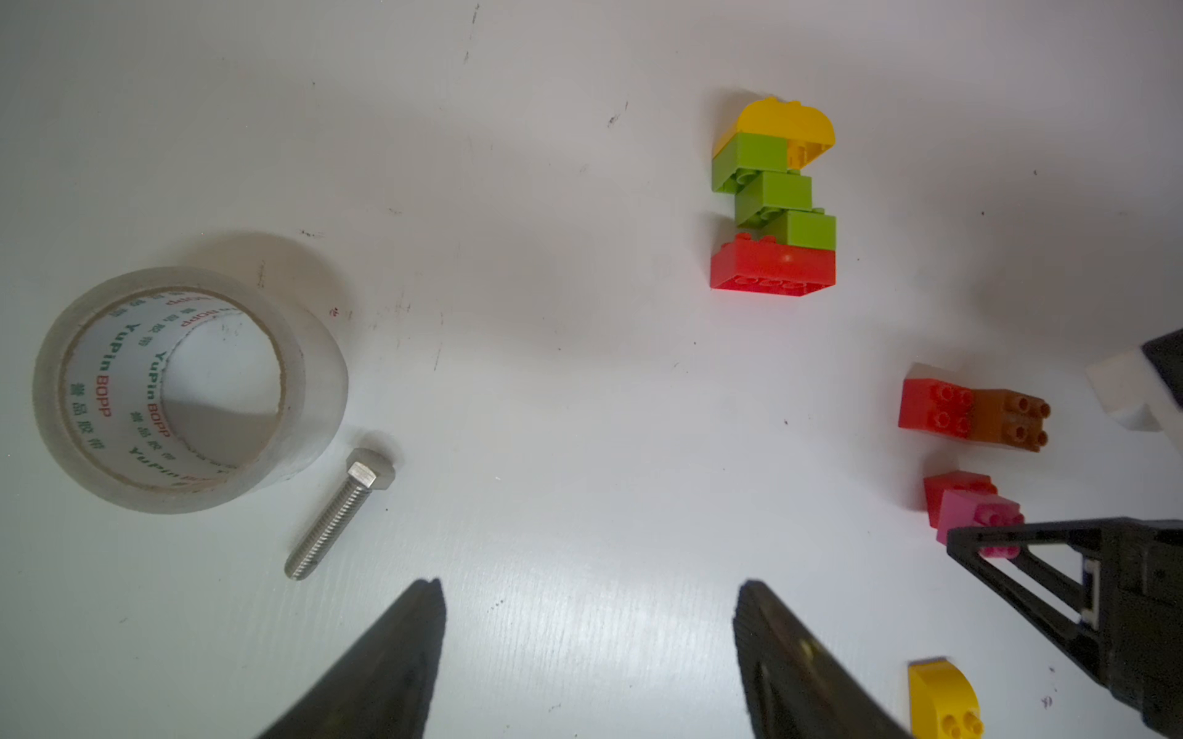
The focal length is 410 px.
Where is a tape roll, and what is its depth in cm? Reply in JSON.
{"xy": [113, 340], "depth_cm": 17.6}
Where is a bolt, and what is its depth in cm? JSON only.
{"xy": [367, 468], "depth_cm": 20.1}
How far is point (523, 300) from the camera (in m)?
0.240
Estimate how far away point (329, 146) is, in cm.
22.6
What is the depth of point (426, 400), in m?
0.228
